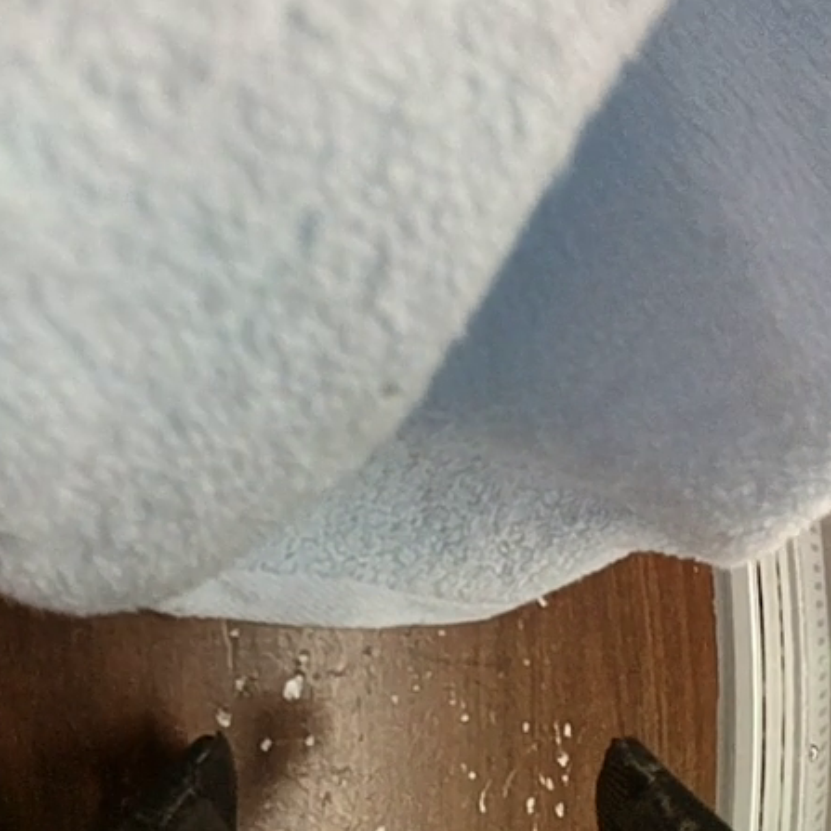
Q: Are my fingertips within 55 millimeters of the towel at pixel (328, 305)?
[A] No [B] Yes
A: A
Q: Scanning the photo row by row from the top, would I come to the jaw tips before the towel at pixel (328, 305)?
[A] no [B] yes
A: A
